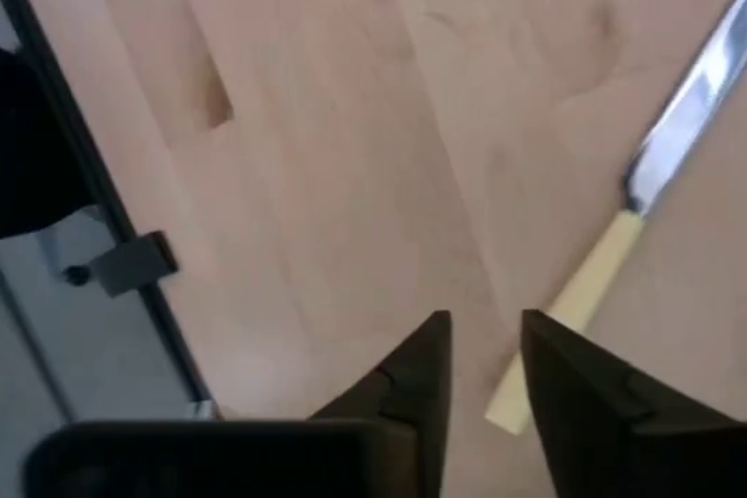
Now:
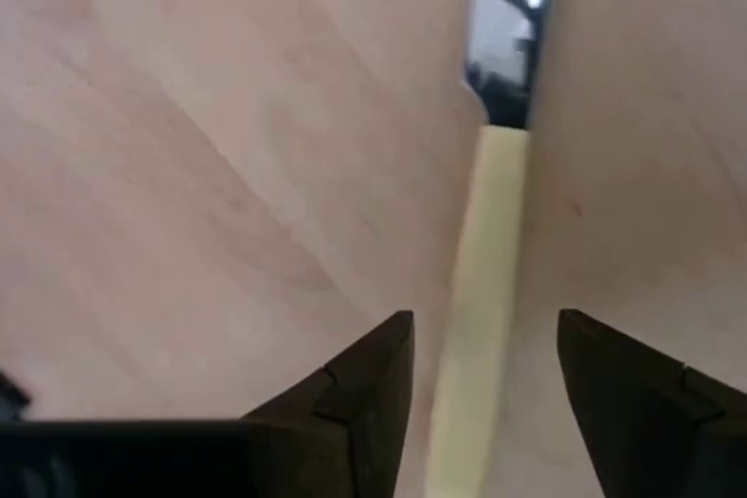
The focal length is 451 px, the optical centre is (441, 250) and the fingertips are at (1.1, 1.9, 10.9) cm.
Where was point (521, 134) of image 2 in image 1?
[642, 218]
